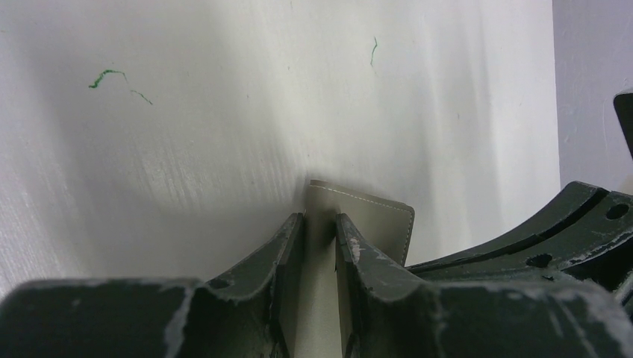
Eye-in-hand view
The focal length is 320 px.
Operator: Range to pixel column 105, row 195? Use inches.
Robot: Looks like 4.0 inches.
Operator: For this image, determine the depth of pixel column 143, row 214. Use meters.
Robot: The depth is 0.109 meters.
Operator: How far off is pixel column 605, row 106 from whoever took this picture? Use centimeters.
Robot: Depth: 44.4 centimeters.
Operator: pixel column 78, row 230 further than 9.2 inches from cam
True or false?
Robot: False
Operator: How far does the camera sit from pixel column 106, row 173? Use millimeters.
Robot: I'd estimate 101 millimeters.
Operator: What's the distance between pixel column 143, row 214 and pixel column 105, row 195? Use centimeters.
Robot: Around 1.3 centimeters, point to point.
